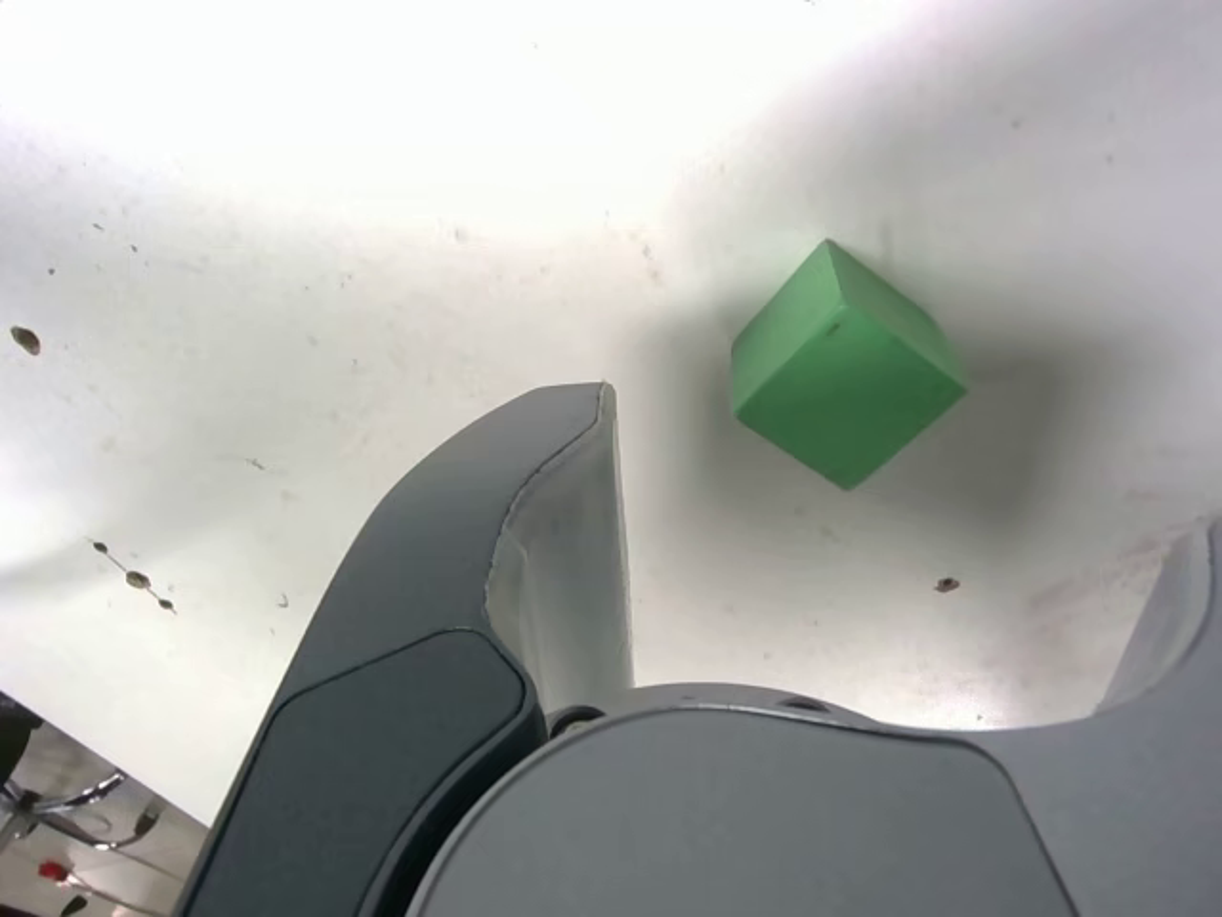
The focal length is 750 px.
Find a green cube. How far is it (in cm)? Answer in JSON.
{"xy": [846, 371], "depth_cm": 17.5}
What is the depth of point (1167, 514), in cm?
23.4
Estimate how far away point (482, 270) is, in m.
0.216
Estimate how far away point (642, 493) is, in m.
0.258
